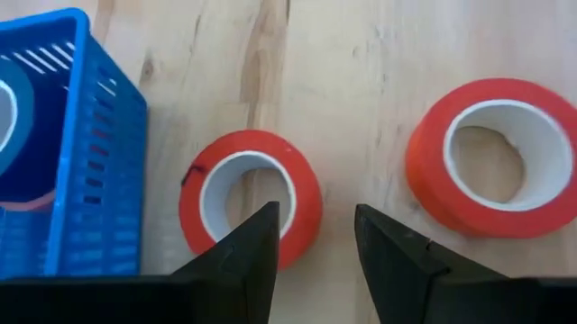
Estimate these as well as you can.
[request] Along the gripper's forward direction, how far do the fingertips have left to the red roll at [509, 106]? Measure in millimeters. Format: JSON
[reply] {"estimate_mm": 19}
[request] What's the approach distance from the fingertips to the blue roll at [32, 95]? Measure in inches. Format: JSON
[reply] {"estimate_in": 1}
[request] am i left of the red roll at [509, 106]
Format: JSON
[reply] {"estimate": true}
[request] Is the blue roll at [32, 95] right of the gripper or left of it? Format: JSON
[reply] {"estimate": "left"}
